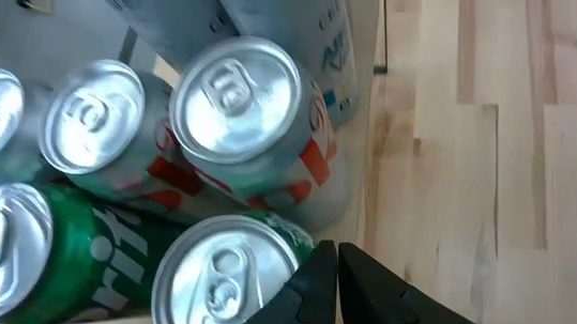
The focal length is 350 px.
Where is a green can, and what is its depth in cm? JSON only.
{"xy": [62, 252], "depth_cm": 14.1}
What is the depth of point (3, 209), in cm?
14.1
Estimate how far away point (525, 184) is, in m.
0.346
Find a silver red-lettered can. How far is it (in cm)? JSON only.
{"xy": [107, 142], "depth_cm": 14.5}
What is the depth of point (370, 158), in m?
0.391
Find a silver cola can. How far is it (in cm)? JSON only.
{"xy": [251, 121], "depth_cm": 13.0}
